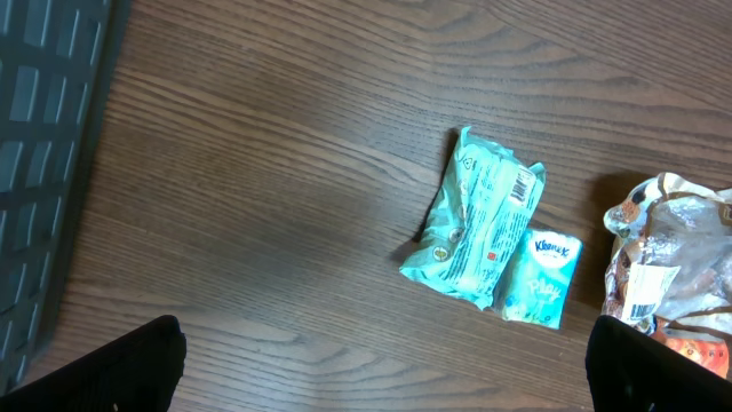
What lateral and vertical jog brings the TCP onto the line toward the grey basket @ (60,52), in cm? A rough figure will do. Reply in plain English. Roughly 16 cm to the left and 6 cm up.
The teal packet @ (486,199): nearer than 14 cm to the end effector's fingertips? nope
The grey basket — how far ahead of the fingertips along the approach axis, in cm? A rough figure will do. Reply in plain English. It's 14 cm.
